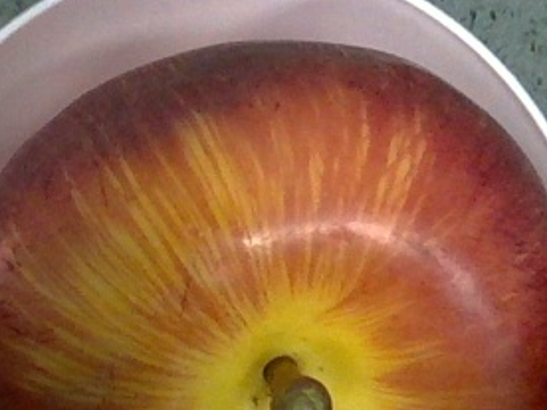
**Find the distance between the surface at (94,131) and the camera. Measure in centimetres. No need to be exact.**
8 centimetres.

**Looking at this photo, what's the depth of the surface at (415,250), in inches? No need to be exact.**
3 inches.

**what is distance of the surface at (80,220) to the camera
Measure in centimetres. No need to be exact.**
8 centimetres.

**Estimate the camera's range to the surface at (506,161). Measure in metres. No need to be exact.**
0.09 metres.

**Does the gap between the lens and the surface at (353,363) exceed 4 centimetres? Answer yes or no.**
Yes.

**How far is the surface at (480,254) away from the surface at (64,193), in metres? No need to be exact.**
0.04 metres.

